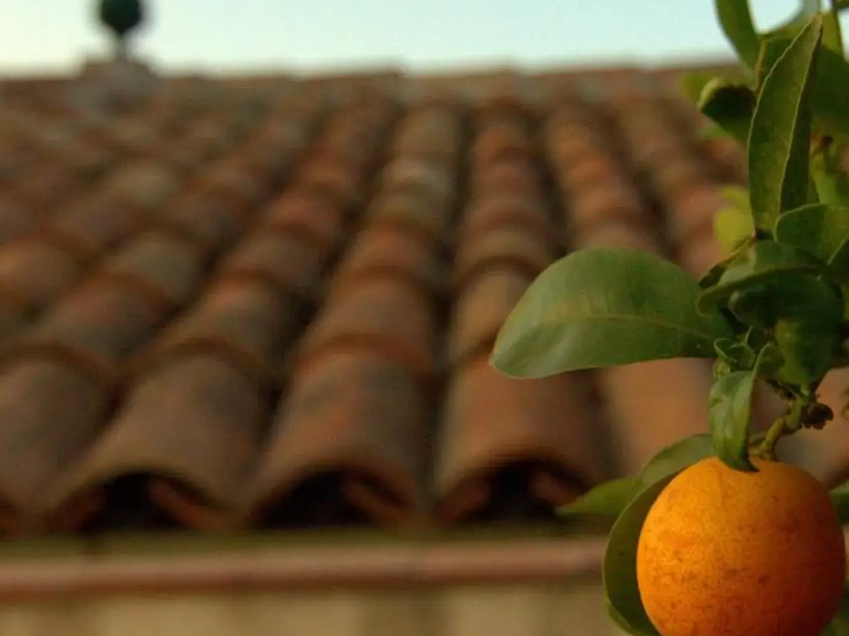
Tell me the distance from the viewpoint to the orange fruit near (742, 562). Tell me briefly.
Somewhere near 0.546 m.
